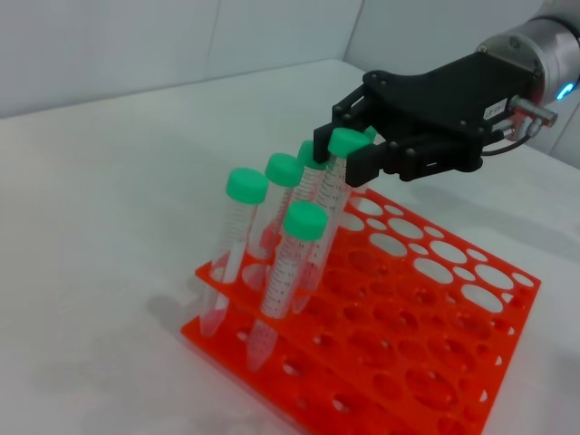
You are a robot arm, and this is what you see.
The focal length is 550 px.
The breadth of the green cap seen at (246, 188) is about 0.8 in.
In this image, the depth of the test tube seen at (304, 221) is roughly 10.3 in.
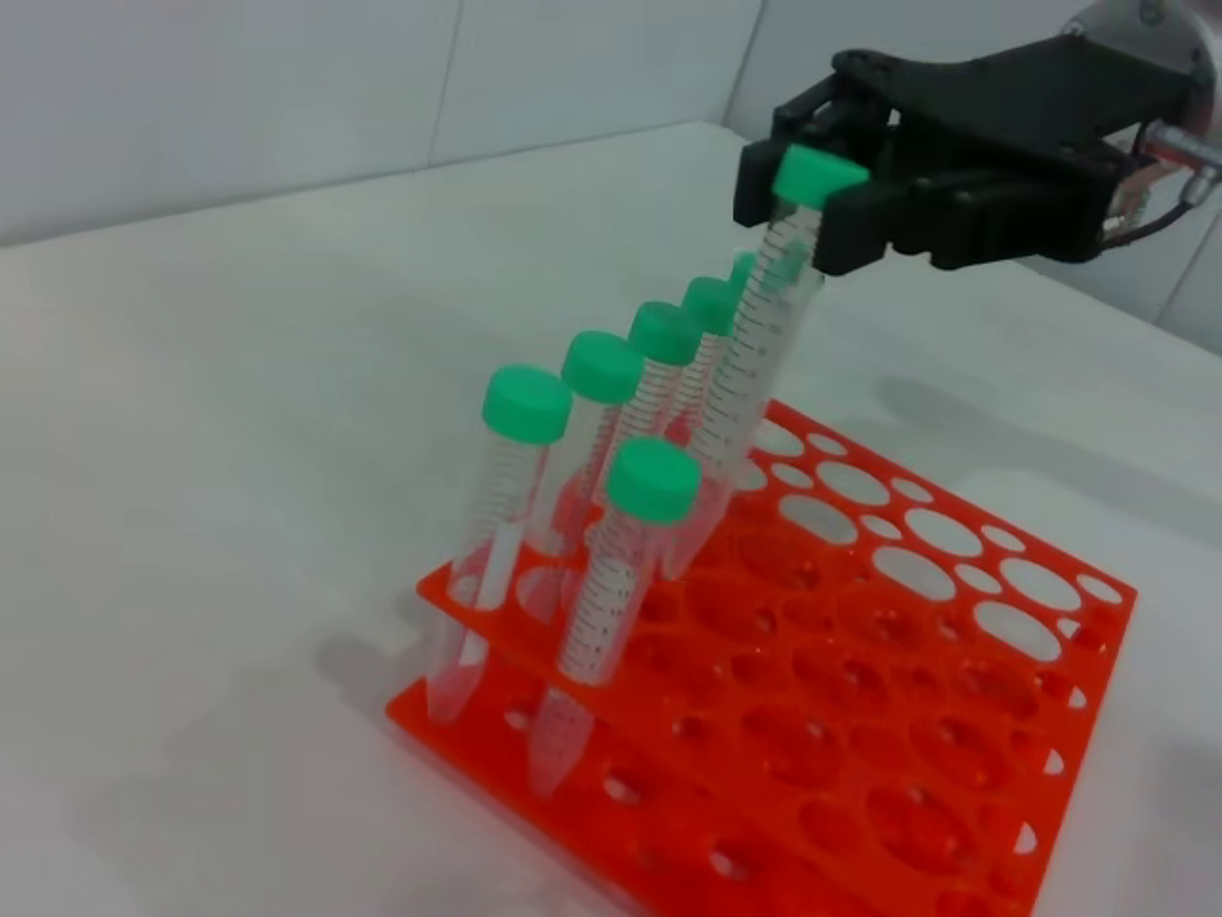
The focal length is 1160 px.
In this image, the depth of the green cap seen at (655, 476) is roughly 10.3 in.
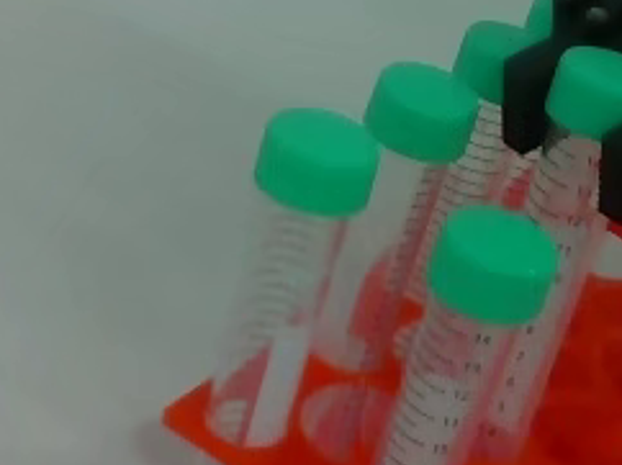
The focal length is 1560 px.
In this image, the depth of the green cap seen at (494, 263) is roughly 10.1 in.
